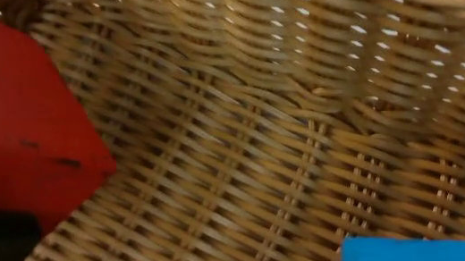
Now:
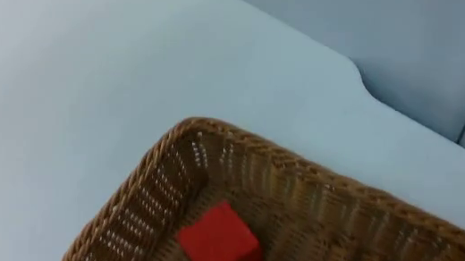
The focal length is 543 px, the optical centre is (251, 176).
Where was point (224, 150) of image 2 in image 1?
out of view
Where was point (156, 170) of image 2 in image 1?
out of view
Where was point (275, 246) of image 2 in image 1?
[204, 144]
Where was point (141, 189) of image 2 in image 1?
out of view
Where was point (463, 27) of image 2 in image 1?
out of view
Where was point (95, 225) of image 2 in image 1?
out of view
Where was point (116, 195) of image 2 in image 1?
out of view
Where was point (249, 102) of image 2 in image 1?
out of view
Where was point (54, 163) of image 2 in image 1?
out of view
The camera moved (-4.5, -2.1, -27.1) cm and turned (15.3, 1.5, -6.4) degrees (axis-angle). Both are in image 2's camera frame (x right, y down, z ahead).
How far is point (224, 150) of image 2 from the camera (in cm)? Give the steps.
In image 1: out of view, so can't triangulate
Depth by eye: about 48.1 cm
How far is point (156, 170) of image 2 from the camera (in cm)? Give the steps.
In image 1: out of view, so can't triangulate
Depth by eye: about 46.3 cm
